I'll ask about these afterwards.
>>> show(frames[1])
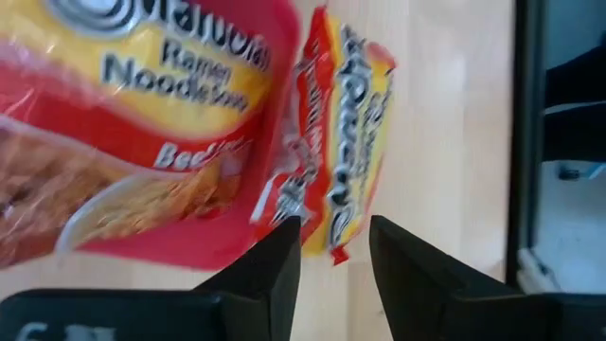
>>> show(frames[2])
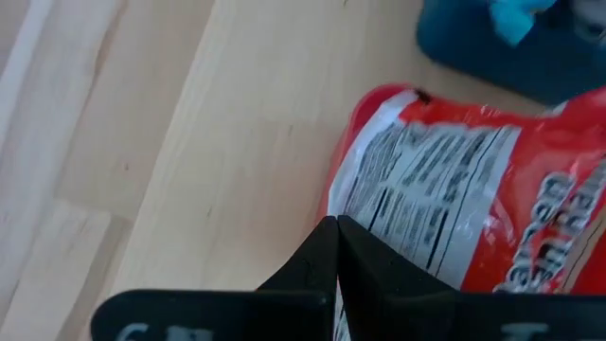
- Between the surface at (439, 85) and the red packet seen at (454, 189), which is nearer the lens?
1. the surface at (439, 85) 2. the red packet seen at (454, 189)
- 2.
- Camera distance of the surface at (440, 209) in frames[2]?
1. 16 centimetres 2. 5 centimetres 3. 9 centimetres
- 3.
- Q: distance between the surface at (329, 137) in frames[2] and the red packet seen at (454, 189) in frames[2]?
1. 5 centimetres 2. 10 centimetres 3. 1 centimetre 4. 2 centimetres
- 2.
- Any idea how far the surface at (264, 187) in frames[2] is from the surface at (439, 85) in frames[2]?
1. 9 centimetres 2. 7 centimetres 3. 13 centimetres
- 3.
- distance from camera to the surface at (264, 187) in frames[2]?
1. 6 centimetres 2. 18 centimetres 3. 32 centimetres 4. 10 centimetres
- 2.
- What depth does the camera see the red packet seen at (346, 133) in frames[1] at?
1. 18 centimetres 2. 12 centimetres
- 2.
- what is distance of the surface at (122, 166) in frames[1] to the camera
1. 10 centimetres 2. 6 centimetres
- 1.
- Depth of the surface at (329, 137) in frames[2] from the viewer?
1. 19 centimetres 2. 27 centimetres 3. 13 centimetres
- 1.
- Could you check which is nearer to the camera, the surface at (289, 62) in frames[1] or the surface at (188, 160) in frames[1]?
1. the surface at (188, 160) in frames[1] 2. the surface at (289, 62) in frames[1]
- 1.
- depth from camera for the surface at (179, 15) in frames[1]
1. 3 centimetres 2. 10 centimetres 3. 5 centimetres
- 2.
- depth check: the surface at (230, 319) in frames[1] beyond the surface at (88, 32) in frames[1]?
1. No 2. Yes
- 1.
